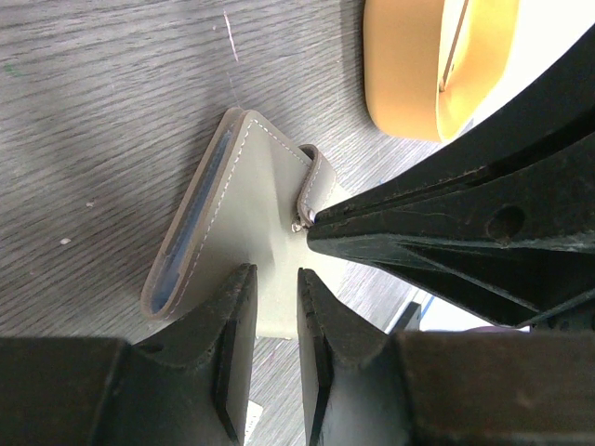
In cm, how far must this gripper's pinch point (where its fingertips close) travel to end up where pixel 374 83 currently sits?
11.9

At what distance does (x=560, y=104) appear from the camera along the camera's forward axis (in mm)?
89

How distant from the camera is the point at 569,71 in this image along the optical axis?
0.089 meters

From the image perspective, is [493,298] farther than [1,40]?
Yes

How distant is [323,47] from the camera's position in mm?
184

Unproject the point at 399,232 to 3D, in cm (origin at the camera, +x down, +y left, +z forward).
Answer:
(0.3, -3.0, 12.0)

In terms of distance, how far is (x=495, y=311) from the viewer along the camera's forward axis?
139 millimetres

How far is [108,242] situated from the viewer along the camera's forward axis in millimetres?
115

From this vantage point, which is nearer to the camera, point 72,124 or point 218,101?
point 72,124

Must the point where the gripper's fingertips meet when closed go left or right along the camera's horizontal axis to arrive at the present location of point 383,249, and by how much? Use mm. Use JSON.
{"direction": "right", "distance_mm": 38}

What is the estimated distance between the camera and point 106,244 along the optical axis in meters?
0.115

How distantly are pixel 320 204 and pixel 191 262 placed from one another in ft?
0.224

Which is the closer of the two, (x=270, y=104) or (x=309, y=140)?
(x=270, y=104)

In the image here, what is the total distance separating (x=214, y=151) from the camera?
13.9cm

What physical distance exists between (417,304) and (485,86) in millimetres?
220

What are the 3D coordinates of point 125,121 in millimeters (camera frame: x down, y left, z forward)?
(-29, 49, 111)

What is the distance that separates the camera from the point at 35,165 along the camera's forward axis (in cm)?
9.4

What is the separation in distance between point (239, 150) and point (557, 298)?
101mm

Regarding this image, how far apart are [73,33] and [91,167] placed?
0.033 metres

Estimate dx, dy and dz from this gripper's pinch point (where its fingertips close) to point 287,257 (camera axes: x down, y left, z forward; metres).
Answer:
(-0.004, -0.005, 0.020)

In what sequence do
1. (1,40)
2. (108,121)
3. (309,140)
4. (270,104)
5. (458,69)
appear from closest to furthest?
(1,40), (108,121), (270,104), (309,140), (458,69)

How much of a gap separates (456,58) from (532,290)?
24.5cm

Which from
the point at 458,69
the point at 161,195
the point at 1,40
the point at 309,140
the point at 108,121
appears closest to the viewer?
the point at 1,40

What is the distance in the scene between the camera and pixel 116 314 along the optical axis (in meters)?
0.123

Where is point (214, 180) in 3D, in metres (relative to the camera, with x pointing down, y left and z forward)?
(-0.013, 0.026, 0.126)

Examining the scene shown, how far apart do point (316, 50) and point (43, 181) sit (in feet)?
0.421

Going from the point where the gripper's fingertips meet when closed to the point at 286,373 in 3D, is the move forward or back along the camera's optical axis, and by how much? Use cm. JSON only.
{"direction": "forward", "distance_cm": 7.9}
